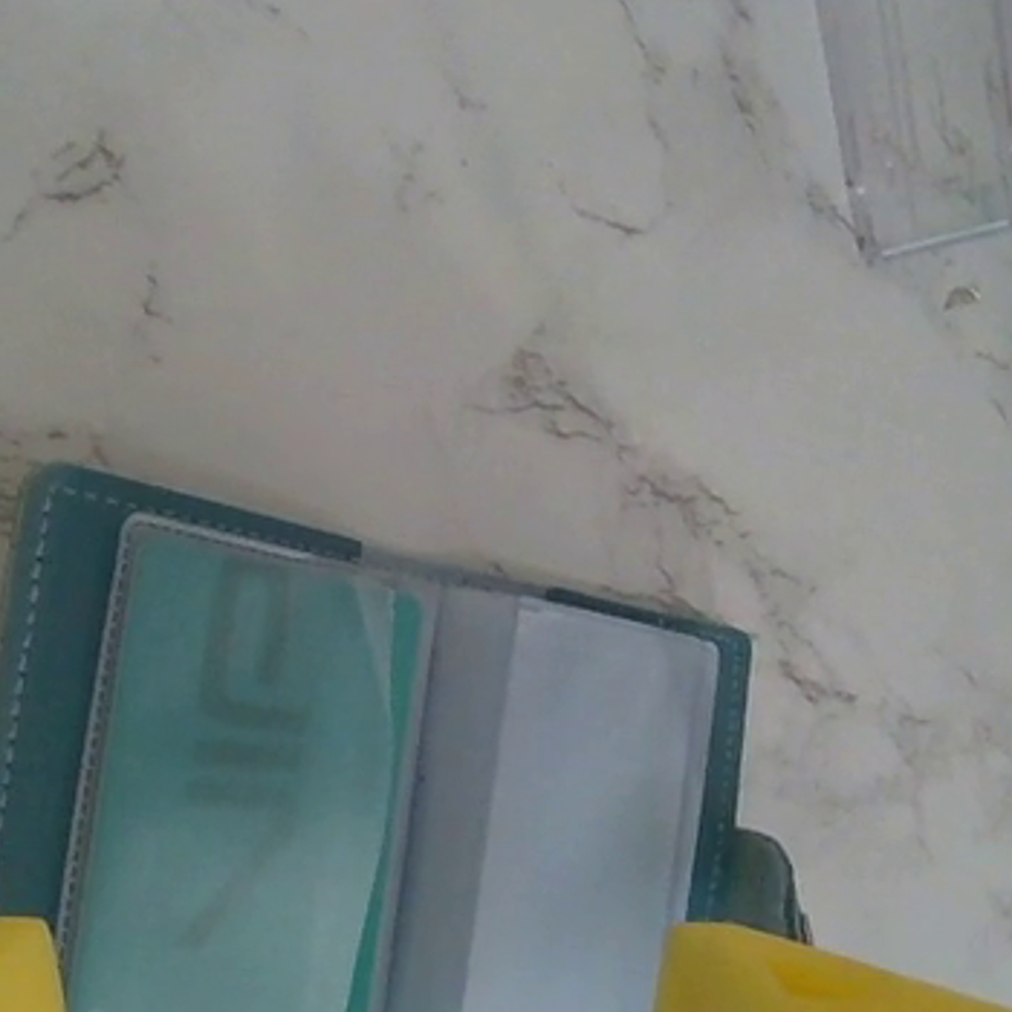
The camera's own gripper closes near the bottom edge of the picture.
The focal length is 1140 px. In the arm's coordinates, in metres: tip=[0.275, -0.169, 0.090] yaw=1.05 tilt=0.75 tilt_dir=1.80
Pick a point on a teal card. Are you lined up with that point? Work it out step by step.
Teal card: pixel (226, 886)
Where the gripper would land, going straight down: (91, 842)
Offset right in the image ≈ 0.020 m
Offset up in the image ≈ -0.009 m
Image right, in the arm's axes = (cos(yaw), sin(yaw)) = (cos(1.05), sin(1.05)) = (0.498, 0.867)
Image up, in the arm's axes = (-sin(yaw), cos(yaw)) = (-0.867, 0.498)
Move = offset right × image right + offset up × image up = 0.020 × (0.498, 0.867) + (-0.009) × (-0.867, 0.498) = (0.018, 0.013) m
Goal = tip + move = (0.275, -0.169) + (0.018, 0.013) = (0.293, -0.156) m
Length of the move = √(0.018² + 0.013²) = 0.022 m
Lined up (within 0.02 m)? 0.022 ≥ 0.02, so no
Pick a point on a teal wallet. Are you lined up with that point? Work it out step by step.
Teal wallet: pixel (362, 822)
Where the gripper would land, going straight down: (91, 842)
Offset right in the image ≈ 0.044 m
Offset up in the image ≈ -0.002 m
Image right, in the arm's axes = (cos(yaw), sin(yaw)) = (cos(1.05), sin(1.05)) = (0.498, 0.867)
Image up, in the arm's axes = (-sin(yaw), cos(yaw)) = (-0.867, 0.498)
Move = offset right × image right + offset up × image up = 0.044 × (0.498, 0.867) + (-0.002) × (-0.867, 0.498) = (0.024, 0.037) m
Goal = tip + move = (0.275, -0.169) + (0.024, 0.037) = (0.299, -0.132) m
Length of the move = √(0.024² + 0.037²) = 0.044 m
Lined up (within 0.02 m)? 0.044 ≥ 0.02, so no
